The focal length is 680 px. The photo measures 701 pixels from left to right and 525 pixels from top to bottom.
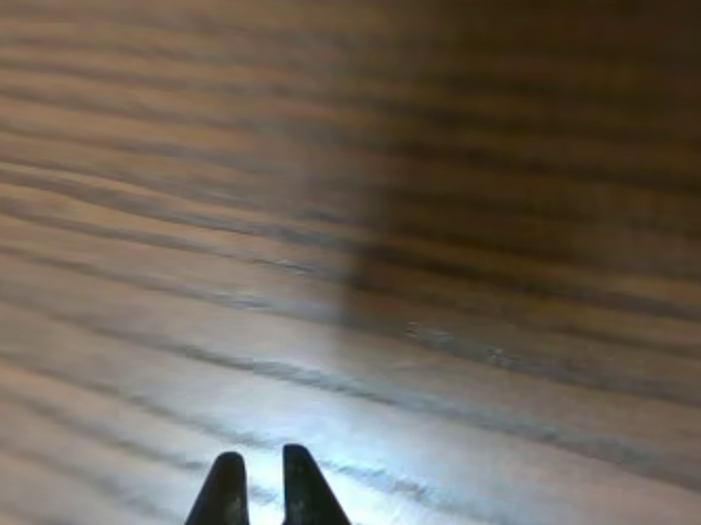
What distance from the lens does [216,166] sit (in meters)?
0.13

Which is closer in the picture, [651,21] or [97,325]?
[651,21]

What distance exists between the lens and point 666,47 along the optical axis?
0.372 feet

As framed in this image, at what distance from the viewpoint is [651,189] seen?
11.7 cm

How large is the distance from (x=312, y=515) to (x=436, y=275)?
59 mm

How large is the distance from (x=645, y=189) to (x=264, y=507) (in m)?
0.09

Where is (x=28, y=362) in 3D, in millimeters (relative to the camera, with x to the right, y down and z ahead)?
(-69, 22, 138)

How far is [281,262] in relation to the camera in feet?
0.42

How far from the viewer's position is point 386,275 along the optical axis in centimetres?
12.4

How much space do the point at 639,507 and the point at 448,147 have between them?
0.07m

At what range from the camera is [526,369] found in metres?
0.12

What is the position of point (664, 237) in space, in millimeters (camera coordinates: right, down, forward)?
(50, -4, 117)

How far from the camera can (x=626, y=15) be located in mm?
114

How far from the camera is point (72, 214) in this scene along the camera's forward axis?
132 mm

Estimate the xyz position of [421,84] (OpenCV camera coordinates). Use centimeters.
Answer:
(1.2, -3.0, 11.9)

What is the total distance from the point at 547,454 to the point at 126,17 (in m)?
0.11

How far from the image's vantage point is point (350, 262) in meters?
0.12

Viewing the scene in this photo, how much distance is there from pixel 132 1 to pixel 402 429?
0.10 metres
